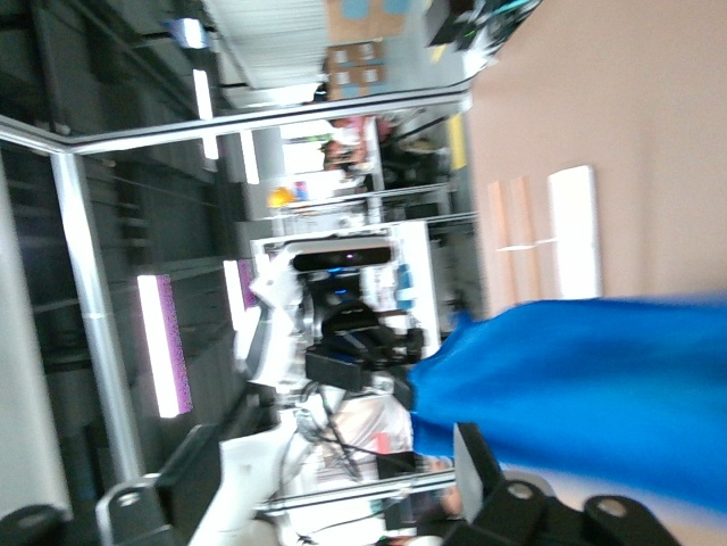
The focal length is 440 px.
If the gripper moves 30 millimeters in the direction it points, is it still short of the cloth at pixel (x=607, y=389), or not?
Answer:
Yes
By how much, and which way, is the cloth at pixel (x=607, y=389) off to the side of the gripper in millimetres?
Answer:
Right 141 millimeters
